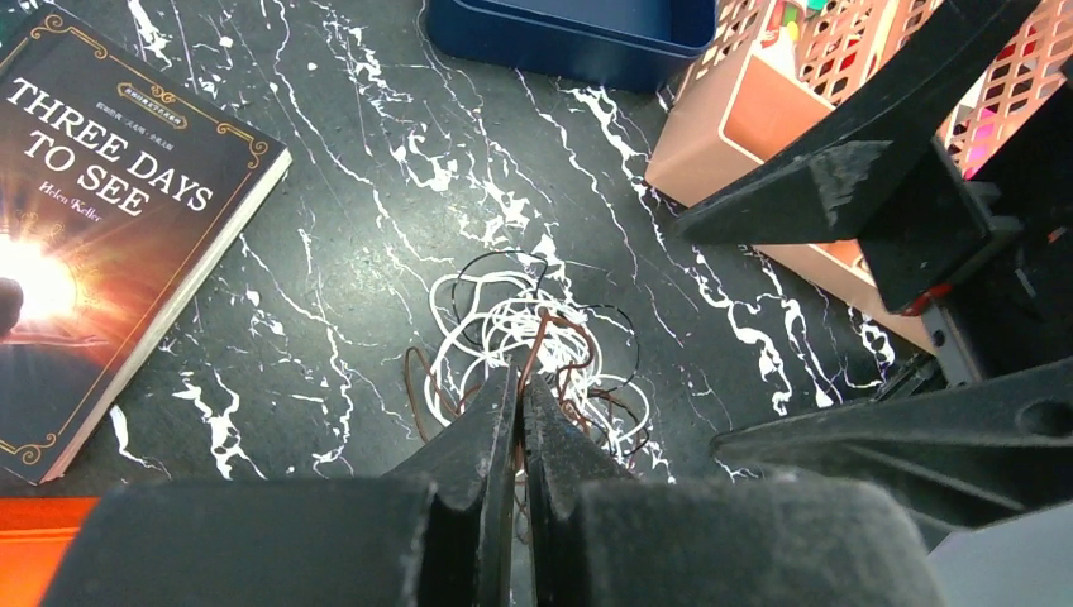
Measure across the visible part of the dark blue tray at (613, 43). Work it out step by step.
True span ≈ 18.1 cm
Edge pixels: (437, 46), (707, 46)
Span in the image = 707 - 437 = 270 px
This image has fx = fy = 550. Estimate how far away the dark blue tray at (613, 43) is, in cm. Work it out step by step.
Distance from the camera = focal length · true span / span in the image = 550 · 18.1 / 270 = 36.9 cm
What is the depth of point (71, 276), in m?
0.278
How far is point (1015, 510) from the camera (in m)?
0.149
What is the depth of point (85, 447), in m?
0.285
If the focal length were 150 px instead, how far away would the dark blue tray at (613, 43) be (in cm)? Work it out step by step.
Distance from the camera = focal length · true span / span in the image = 150 · 18.1 / 270 = 10.1 cm
